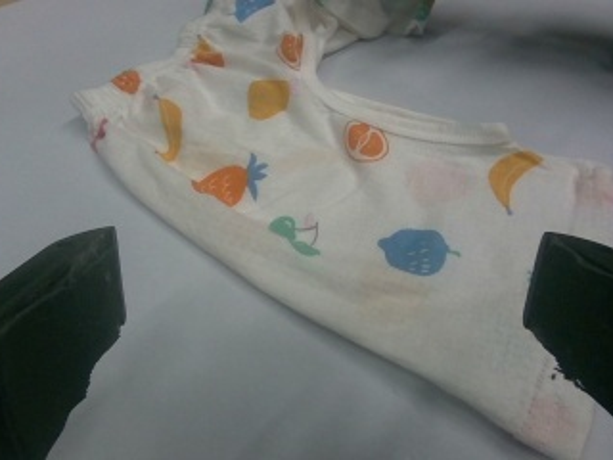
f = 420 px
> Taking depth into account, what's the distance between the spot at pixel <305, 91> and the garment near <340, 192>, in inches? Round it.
3 inches
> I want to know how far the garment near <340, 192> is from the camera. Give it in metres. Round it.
0.21 metres
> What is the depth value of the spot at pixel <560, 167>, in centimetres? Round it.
23 centimetres
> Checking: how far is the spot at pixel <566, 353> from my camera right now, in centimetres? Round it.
8 centimetres
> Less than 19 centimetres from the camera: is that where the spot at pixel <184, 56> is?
no
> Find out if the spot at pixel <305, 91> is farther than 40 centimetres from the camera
no
